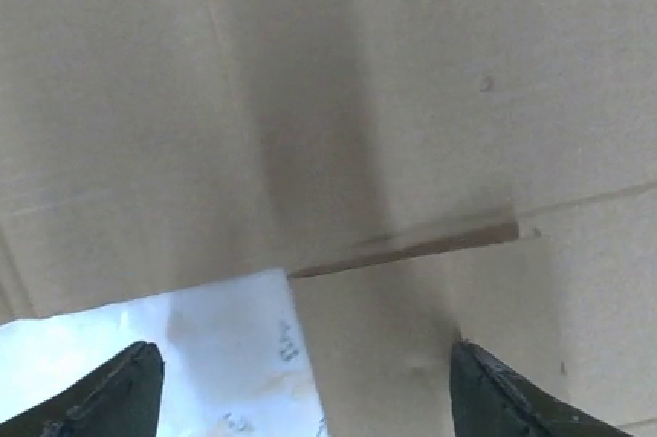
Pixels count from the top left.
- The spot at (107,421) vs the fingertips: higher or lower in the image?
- lower
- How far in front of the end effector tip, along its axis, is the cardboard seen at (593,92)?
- approximately 3.9cm
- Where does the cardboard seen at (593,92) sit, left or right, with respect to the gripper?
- right
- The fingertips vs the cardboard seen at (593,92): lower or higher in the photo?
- lower
